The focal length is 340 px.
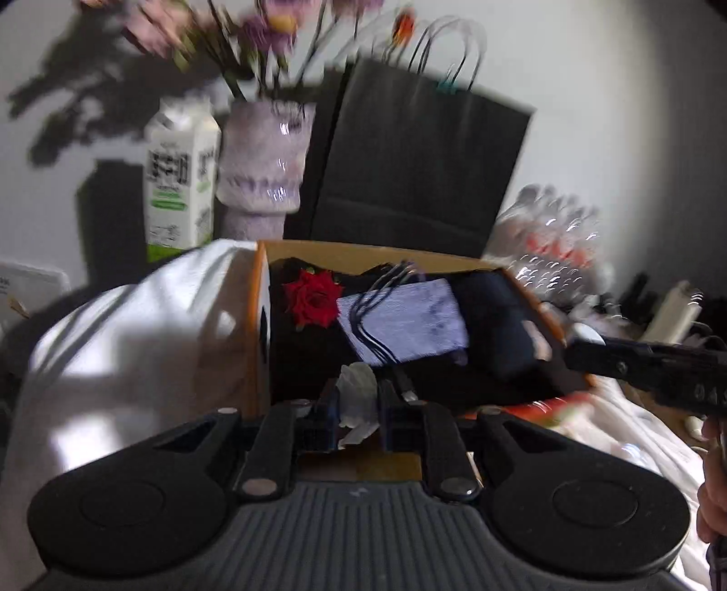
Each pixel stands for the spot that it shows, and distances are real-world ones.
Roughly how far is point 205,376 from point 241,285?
0.11 m

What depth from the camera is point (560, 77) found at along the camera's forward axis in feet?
1.30

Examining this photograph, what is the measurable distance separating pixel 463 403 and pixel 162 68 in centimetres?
61.5

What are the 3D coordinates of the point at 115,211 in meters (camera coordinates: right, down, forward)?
(-0.451, -0.171, 0.490)

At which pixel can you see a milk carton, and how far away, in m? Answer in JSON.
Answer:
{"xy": [180, 191], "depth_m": 0.332}

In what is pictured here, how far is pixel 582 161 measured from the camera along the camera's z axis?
1.579ft

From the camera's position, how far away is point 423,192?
416 mm

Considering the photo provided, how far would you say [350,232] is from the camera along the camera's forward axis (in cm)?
43.6

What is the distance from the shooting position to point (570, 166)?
19.21 inches

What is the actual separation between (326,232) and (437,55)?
316 mm

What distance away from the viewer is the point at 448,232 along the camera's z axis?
1.451 feet

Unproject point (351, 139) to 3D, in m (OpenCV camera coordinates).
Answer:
(-0.012, -0.197, 0.373)

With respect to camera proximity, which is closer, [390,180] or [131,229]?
[390,180]

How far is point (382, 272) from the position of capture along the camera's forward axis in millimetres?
378

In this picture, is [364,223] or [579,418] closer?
[579,418]

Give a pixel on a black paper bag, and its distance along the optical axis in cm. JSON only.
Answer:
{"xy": [418, 168], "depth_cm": 40.1}

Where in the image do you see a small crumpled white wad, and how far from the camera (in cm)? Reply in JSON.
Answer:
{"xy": [358, 390], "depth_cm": 13.2}

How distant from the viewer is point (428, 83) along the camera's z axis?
0.35 m

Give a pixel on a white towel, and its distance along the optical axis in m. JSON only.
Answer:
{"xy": [132, 328], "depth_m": 0.226}

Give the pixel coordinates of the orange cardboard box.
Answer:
(259, 318)

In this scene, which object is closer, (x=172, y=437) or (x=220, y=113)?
(x=172, y=437)

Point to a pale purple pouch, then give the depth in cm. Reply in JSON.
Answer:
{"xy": [409, 318], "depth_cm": 36.2}

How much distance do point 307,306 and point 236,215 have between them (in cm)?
18.3
